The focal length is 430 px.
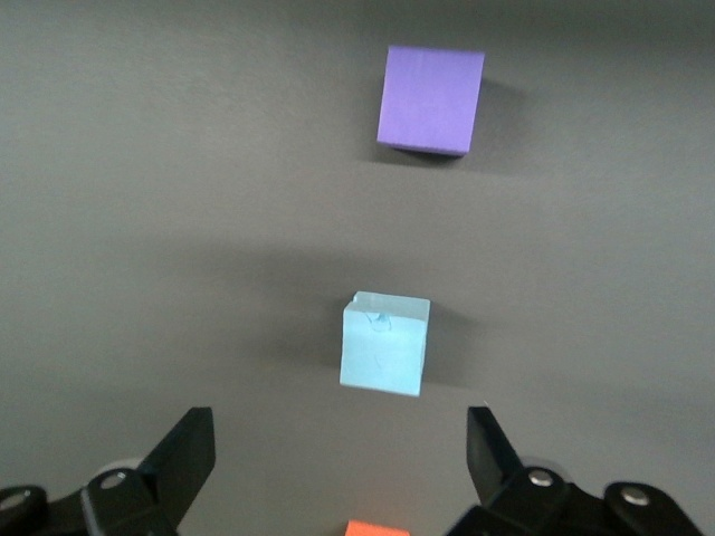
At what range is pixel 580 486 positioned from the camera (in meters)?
0.369

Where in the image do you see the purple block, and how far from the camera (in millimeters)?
(430, 98), 276 millimeters

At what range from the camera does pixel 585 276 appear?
33.6cm

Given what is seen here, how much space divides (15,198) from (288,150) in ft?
0.940

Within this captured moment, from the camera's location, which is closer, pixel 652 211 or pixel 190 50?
pixel 652 211

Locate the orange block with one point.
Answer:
(378, 528)

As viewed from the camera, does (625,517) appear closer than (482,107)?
Yes

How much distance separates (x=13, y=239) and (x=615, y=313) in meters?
0.559

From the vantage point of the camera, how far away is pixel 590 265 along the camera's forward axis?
33.3cm

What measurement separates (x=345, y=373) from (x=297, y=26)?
274 millimetres

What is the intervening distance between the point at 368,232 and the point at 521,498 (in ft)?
0.914

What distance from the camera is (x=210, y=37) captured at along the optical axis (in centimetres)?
35.3

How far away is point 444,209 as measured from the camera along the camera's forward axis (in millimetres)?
346

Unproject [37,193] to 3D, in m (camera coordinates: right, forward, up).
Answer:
(-0.312, 0.414, 0.073)

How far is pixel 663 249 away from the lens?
321 mm

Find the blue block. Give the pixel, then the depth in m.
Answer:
[383, 345], 0.317 m

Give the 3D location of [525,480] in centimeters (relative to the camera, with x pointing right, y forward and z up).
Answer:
(4.0, 10.4, -5.1)

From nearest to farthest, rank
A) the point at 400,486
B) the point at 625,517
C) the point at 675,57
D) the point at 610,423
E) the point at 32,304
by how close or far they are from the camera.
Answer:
the point at 625,517 < the point at 675,57 < the point at 610,423 < the point at 400,486 < the point at 32,304

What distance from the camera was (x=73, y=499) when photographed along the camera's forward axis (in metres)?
0.108

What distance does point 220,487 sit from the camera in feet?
1.447
